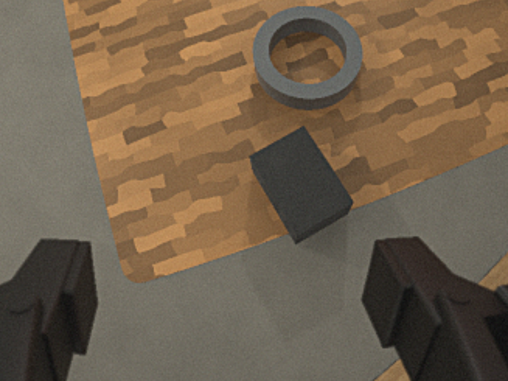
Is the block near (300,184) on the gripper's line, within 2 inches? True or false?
false
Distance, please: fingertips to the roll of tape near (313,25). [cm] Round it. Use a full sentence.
The Euclidean distance from the gripper fingertips to the roll of tape near (313,25) is 41 centimeters.
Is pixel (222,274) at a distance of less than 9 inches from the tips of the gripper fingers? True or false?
false
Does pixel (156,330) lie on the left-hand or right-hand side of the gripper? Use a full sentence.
The lateral correction needed for pixel (156,330) is to the left.
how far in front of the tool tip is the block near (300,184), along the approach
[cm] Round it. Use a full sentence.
In the pointing direction, the distance still to close between the jaws and the block near (300,184) is 26 centimeters.
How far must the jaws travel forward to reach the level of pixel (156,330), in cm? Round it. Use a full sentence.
The remaining forward travel before the fingers are even with pixel (156,330) is 23 centimeters.
